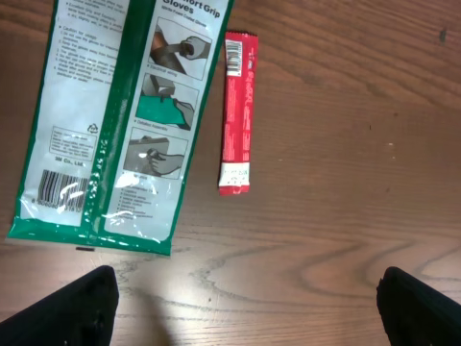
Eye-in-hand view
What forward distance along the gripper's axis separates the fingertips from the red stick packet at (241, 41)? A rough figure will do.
25 cm
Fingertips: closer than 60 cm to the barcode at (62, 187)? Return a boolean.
True
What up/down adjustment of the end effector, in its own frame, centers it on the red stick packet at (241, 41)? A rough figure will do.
5 cm up
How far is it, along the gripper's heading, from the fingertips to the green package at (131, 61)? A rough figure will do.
20 cm
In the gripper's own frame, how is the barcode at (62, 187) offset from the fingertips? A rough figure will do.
16 cm left; 6 cm down; 16 cm forward
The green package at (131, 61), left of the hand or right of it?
Left
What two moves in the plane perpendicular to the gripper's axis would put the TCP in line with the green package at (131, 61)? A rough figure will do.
10 cm left; 4 cm up
